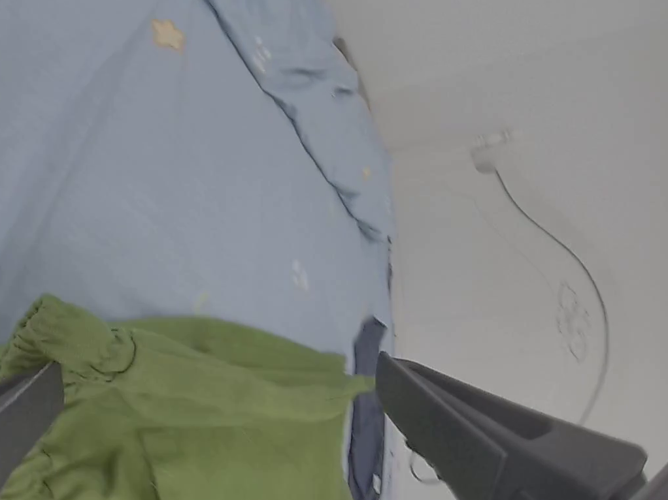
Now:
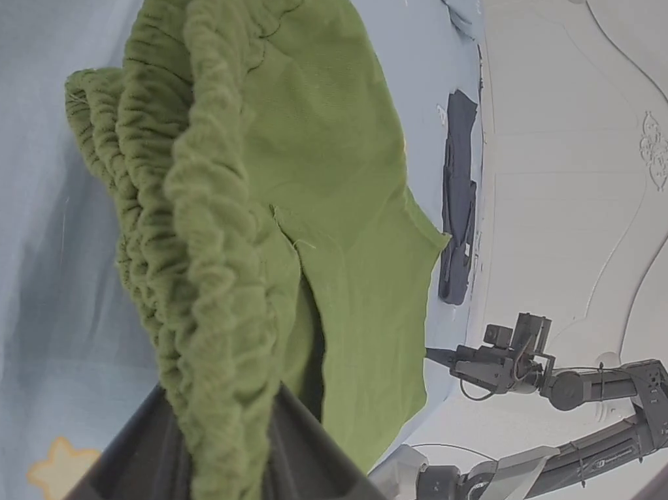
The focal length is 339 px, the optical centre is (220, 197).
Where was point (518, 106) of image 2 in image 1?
[429, 289]
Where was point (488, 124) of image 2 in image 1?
[397, 314]
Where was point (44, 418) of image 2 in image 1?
out of view
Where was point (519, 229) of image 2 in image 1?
hidden
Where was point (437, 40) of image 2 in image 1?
[343, 283]
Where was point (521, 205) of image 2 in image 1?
hidden
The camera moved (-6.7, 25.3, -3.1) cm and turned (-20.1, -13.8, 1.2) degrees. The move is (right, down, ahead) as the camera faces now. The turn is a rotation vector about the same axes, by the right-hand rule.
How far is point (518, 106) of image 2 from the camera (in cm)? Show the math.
Match in image 1: (429, 289)
Lens distortion: too large to triangulate
Estimated depth ≈ 84.2 cm
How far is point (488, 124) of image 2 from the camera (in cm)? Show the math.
Match in image 1: (397, 314)
Lens distortion: too large to triangulate
Estimated depth ≈ 90.8 cm
